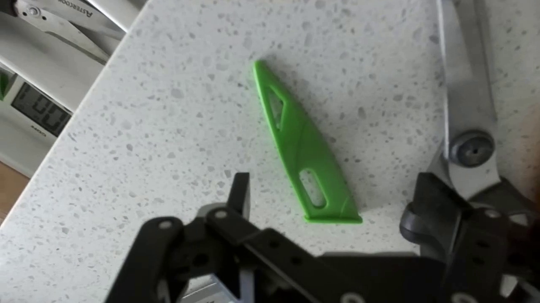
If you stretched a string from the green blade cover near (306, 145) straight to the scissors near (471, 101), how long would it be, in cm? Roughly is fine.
The distance is about 8 centimetres.

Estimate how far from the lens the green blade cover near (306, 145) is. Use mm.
It's roughly 154 millimetres from the lens.

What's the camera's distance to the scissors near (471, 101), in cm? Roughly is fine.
Looks like 14 centimetres.

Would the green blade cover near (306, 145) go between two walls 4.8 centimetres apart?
Yes

